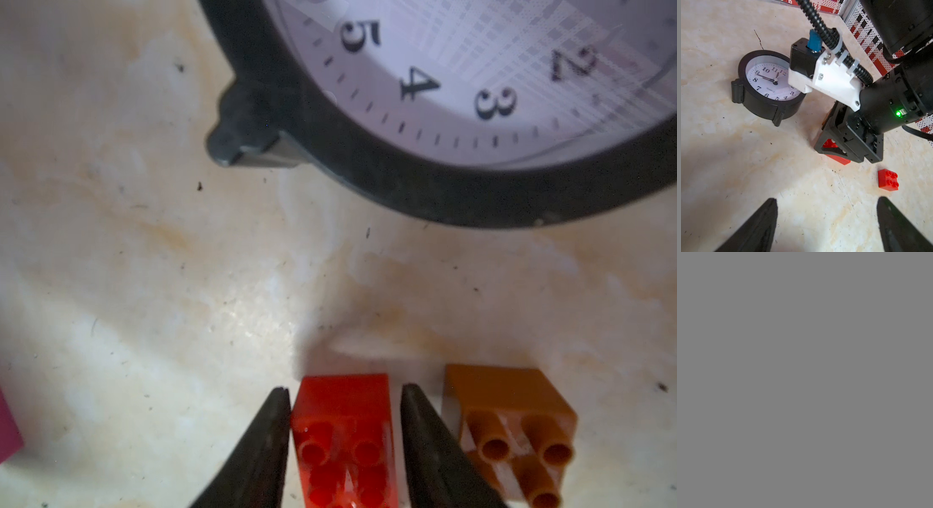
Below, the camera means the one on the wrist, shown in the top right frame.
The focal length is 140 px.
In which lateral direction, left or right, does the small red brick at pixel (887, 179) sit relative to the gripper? right
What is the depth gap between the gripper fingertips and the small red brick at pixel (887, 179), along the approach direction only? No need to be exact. 137 millimeters
